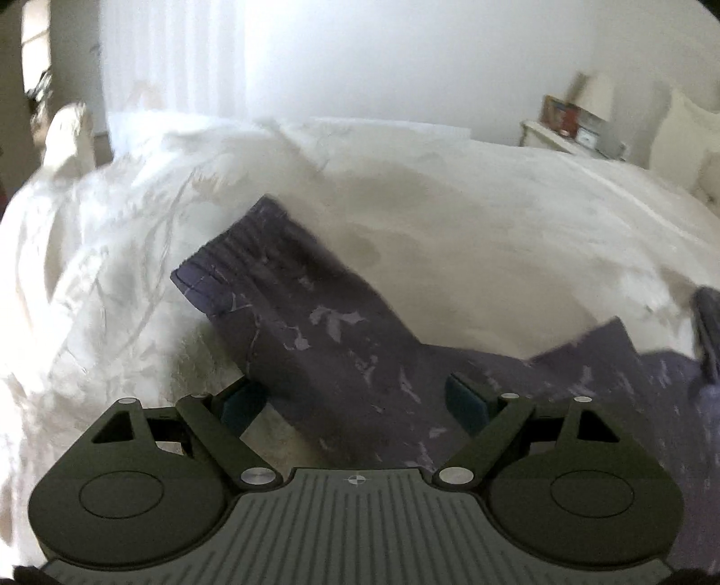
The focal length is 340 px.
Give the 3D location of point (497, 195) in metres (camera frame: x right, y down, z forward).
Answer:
(0.188, -0.144, 0.412)

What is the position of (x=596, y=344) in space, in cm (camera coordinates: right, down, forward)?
(18.1, 3.2, 20.9)

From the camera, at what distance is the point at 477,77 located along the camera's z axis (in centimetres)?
108.4

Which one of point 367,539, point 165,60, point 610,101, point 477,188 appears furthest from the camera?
point 610,101

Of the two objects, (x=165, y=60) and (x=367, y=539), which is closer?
(x=367, y=539)

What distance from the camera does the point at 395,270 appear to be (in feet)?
0.933

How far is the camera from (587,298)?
305 mm

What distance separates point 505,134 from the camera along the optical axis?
132.0 centimetres

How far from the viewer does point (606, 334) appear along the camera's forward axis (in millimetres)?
213

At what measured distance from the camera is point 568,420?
73 mm

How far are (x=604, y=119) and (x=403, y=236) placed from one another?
5.216 ft

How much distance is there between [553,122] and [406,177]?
4.461 feet

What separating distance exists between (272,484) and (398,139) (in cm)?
48.7

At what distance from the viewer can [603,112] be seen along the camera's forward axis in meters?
1.075

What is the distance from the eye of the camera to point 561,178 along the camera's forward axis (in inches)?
21.05

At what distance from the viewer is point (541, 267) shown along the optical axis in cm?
32.3

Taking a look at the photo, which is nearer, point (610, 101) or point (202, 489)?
point (202, 489)

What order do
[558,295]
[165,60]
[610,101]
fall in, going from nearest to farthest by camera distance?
[558,295] → [165,60] → [610,101]

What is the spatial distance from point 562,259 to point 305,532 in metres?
0.397

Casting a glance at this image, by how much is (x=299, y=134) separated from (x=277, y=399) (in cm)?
35.5

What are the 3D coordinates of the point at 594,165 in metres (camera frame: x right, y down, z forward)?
(0.631, -0.364, 0.683)

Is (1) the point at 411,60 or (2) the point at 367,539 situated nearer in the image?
(2) the point at 367,539

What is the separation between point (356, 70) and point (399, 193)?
90.0cm
